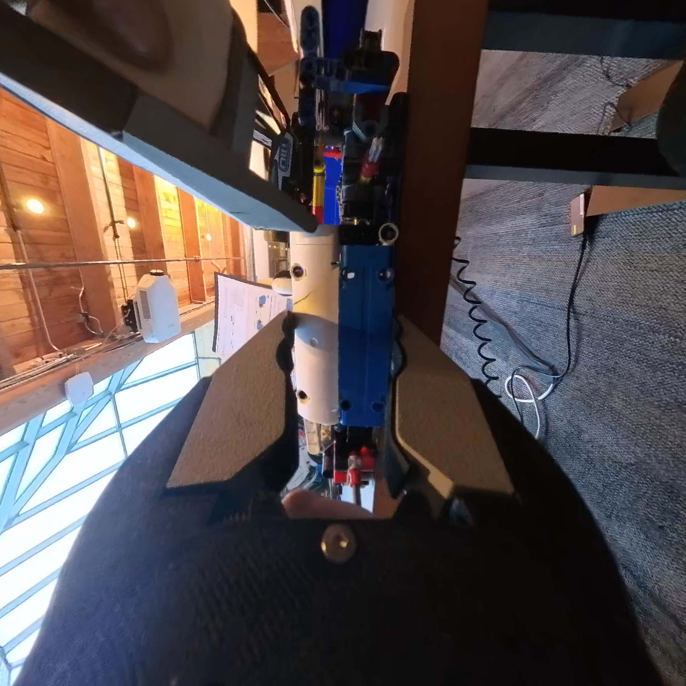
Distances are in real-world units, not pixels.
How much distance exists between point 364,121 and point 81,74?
3.54 inches

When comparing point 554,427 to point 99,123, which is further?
point 554,427

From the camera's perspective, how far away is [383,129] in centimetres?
11.9

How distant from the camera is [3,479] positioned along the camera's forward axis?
13.484ft

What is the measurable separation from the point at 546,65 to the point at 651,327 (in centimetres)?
92.5

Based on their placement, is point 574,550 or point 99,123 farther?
point 99,123

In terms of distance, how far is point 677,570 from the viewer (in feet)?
1.919

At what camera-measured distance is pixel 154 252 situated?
436.6cm

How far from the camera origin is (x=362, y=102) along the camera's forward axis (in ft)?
0.382

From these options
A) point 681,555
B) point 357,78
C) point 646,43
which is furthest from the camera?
point 681,555

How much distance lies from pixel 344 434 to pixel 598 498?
951mm

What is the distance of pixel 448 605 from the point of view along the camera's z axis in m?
0.043

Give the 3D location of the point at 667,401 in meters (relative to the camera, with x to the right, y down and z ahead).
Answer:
(0.686, 0.124, 0.609)

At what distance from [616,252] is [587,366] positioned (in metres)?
0.301

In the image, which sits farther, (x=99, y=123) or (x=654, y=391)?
(x=654, y=391)

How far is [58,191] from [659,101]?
4349 millimetres

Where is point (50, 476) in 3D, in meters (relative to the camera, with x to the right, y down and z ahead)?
(-4.866, 2.229, 4.795)

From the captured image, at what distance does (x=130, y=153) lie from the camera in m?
0.091

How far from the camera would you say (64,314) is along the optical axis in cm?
301.2

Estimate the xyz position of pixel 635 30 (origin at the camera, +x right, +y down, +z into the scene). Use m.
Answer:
(0.421, -0.450, 0.414)

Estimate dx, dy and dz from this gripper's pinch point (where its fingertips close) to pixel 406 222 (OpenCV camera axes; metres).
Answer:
(0.032, -0.045, -0.009)

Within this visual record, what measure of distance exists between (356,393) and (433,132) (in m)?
0.129

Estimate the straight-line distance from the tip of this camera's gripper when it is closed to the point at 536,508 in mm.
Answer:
113

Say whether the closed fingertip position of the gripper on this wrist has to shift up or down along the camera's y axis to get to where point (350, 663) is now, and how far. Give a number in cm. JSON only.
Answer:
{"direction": "down", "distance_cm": 5.7}

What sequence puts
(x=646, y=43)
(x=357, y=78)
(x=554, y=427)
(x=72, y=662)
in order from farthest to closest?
1. (x=554, y=427)
2. (x=646, y=43)
3. (x=357, y=78)
4. (x=72, y=662)

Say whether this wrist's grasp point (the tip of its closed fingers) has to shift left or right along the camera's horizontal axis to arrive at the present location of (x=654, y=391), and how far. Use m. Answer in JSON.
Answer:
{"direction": "right", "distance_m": 0.684}

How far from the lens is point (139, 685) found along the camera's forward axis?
37mm
